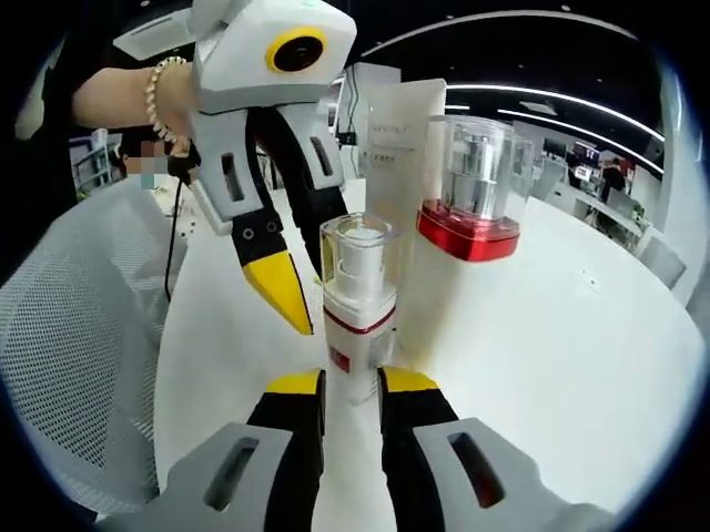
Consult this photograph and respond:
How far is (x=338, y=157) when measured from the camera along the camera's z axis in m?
0.131

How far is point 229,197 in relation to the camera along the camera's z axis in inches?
3.65

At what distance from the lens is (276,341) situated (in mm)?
190

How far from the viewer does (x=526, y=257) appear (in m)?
0.314

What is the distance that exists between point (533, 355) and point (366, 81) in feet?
15.285

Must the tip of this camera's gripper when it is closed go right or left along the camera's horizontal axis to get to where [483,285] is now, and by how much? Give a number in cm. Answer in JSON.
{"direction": "right", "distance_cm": 3.9}

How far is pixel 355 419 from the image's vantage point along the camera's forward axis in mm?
133

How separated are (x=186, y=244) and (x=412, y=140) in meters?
0.426

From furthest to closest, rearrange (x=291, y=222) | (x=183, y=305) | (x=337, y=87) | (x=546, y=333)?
(x=337, y=87), (x=291, y=222), (x=183, y=305), (x=546, y=333)

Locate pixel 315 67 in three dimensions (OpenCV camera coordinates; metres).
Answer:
(-0.017, -0.096, 0.081)

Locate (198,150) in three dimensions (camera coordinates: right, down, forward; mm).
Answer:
(-73, -56, 83)

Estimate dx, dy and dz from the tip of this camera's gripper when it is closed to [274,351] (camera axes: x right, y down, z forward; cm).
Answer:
(-7.6, 1.5, 5.3)

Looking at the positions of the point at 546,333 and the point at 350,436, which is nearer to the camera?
the point at 350,436

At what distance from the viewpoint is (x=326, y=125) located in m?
0.128

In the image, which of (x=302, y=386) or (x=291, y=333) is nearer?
(x=302, y=386)

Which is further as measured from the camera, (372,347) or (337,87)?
(337,87)

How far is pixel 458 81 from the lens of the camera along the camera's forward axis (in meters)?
3.270

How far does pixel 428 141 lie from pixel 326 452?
0.181m

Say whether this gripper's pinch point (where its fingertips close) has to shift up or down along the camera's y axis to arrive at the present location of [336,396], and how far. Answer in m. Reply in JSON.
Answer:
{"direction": "down", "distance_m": 0.035}

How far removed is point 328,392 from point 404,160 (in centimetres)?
15.5

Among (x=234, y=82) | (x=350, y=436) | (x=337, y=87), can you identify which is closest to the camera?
(x=234, y=82)

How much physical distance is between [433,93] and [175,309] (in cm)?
30.5

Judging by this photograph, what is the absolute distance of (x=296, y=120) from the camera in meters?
0.115

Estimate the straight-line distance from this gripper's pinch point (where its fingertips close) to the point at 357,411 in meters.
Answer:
0.044

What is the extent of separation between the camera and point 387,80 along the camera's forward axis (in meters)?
3.357

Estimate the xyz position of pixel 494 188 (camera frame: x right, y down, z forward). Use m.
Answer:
(0.050, -0.027, 0.068)

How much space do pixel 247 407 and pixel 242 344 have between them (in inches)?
2.50
